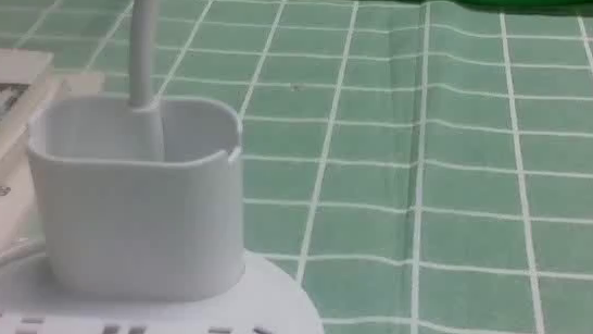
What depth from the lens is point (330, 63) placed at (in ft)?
1.902

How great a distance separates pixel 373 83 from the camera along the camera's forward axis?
0.557 metres

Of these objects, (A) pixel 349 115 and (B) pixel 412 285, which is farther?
(A) pixel 349 115

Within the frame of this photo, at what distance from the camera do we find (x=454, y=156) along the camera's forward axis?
489mm

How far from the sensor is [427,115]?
20.61 inches

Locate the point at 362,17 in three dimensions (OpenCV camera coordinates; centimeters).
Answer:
(4.3, -9.6, 63.6)

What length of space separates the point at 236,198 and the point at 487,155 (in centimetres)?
19.4

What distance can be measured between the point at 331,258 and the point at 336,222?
0.027 m

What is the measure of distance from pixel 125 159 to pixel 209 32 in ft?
0.938

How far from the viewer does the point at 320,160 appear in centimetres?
48.7

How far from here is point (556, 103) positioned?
21.08 inches

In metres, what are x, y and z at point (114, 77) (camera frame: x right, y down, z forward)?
(-0.102, -0.050, 0.562)

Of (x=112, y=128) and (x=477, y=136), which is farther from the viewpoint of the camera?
(x=477, y=136)

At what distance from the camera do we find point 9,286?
0.353 m

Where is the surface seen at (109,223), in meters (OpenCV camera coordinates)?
(-0.062, 0.019, 0.331)

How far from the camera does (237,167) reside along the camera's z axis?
0.327 metres

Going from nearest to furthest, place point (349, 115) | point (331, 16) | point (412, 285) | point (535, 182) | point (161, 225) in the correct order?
point (161, 225) < point (412, 285) < point (535, 182) < point (349, 115) < point (331, 16)

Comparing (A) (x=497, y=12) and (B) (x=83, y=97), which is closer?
(B) (x=83, y=97)

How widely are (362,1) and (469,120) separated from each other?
0.547ft

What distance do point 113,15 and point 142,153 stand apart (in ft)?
1.036

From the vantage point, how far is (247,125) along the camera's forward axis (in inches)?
20.33

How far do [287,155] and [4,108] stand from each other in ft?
0.441

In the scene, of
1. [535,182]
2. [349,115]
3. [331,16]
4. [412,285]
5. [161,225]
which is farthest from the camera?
[331,16]
